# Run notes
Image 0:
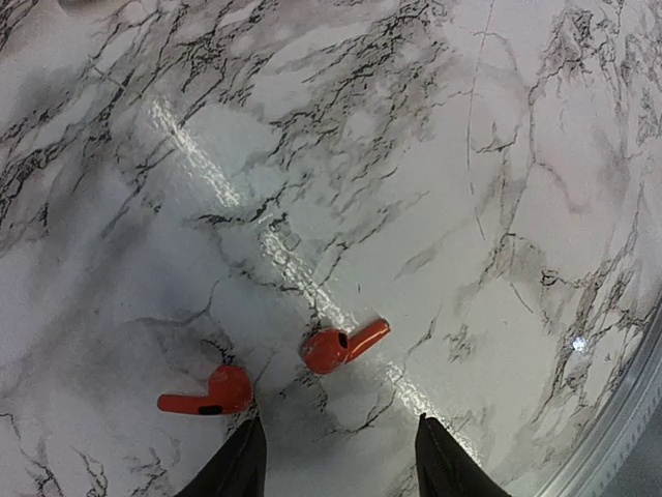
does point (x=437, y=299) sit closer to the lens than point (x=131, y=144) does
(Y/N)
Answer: N
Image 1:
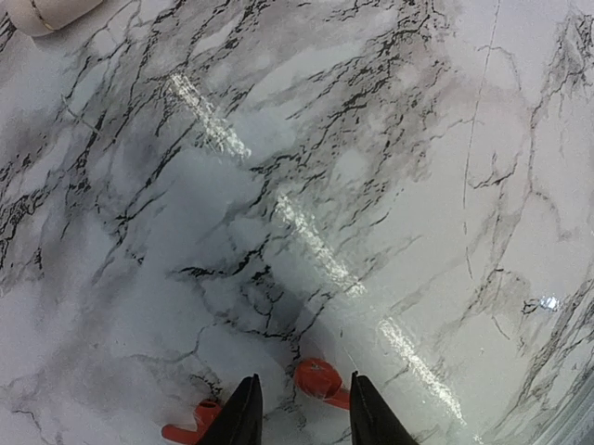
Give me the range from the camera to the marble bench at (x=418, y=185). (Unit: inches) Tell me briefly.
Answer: It's 4.2 in away.
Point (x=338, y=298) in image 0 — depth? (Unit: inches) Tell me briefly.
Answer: About 4.8 in.
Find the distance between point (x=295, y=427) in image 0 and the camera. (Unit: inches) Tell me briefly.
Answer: It's about 4.7 in away.
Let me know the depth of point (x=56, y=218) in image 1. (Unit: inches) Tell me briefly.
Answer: The depth is 3.4 in.
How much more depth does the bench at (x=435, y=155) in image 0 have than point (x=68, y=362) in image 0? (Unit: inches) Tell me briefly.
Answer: Looks like 1.4 in.
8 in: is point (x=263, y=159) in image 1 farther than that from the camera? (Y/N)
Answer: N
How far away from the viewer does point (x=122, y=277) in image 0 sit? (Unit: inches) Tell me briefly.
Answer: Depth: 4.0 in.
